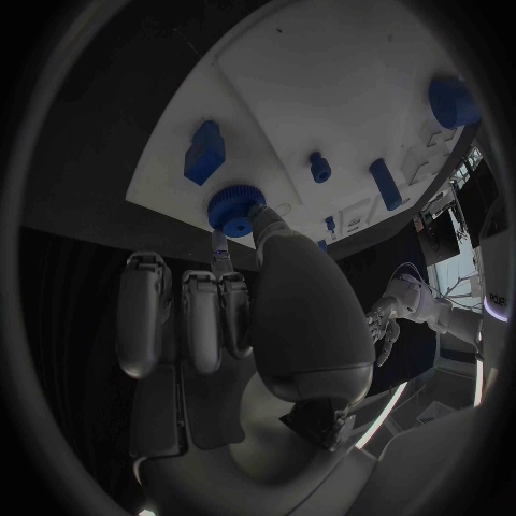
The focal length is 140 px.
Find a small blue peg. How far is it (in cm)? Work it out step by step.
Pixel: (318, 166)
Edges: (314, 153), (325, 181)
Size in the image = √((325 − 314)² + (181 − 153)²) = 30 px
Physical size ≈ 1.7 cm
Depth = focal length × physical size / size in the image = 140 × 1.7 / 30 = 7.9 cm
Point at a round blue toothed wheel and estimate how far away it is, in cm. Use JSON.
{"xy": [234, 205], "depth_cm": 12.1}
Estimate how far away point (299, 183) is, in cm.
11.1
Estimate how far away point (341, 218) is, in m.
0.215
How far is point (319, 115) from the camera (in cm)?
6.1
